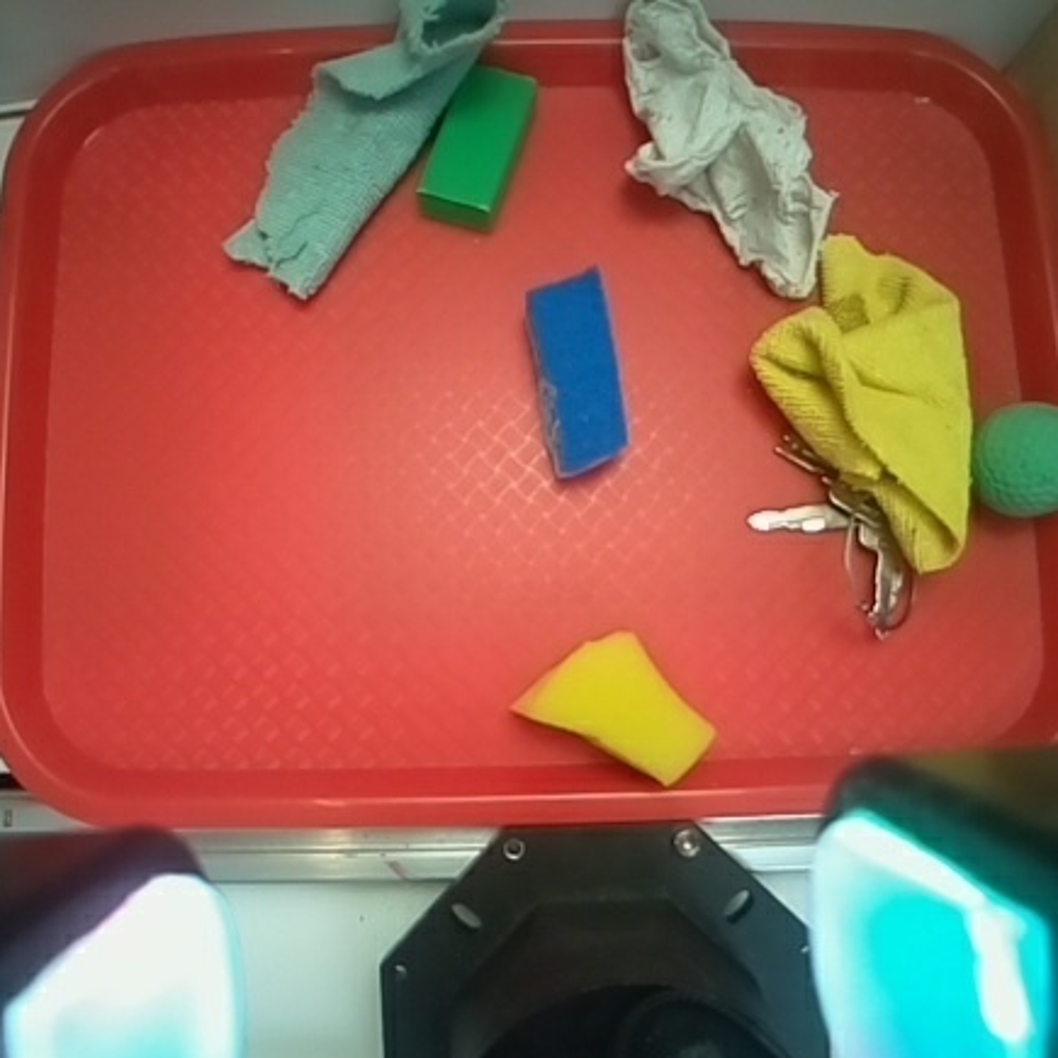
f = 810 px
The green block is roughly 3.1 centimeters across.
The straight-line distance between the tray seen at column 283, row 609 and the green block seen at column 477, row 147 is 18.5 centimeters.
Relative to the camera, the green block sits at a depth of 29.3 centimeters.
